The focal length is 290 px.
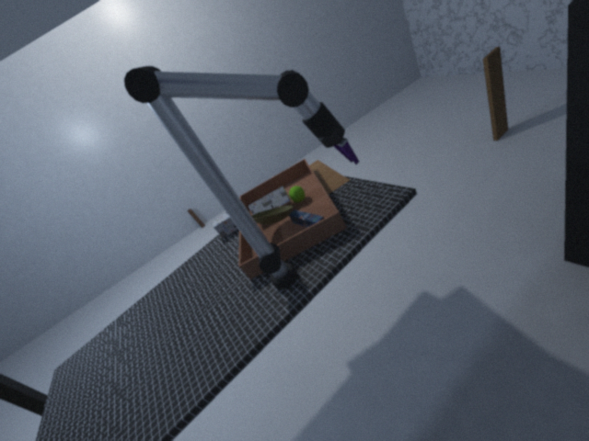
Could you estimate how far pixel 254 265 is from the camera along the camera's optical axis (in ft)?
3.356

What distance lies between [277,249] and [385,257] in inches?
49.75

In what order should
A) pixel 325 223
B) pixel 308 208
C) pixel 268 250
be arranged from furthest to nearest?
pixel 308 208
pixel 325 223
pixel 268 250

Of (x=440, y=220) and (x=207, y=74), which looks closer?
(x=207, y=74)

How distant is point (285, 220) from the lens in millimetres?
1243

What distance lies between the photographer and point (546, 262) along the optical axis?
1.435 metres

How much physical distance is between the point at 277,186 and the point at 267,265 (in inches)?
28.75

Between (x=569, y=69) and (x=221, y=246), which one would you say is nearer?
(x=569, y=69)

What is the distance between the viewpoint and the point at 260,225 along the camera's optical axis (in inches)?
51.98

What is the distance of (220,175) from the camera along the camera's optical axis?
73.4cm

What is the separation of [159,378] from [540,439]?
4.328 feet

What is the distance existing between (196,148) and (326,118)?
1.031 ft

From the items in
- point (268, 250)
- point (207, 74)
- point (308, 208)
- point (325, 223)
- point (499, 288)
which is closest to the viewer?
point (207, 74)

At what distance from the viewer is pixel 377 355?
4.892 ft

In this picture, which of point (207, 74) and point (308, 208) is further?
point (308, 208)

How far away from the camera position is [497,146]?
89.17 inches

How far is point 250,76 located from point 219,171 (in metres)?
0.242

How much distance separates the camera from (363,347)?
5.107 feet

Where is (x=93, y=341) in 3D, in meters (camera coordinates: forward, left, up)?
(1.269, 0.894, -0.538)

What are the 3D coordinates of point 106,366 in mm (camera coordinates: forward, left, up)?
(1081, 712, -552)

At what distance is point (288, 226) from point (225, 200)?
47.5 centimetres

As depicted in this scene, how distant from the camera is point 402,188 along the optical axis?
3.356ft

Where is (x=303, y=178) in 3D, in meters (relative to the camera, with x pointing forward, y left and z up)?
(1.481, -0.045, 0.217)
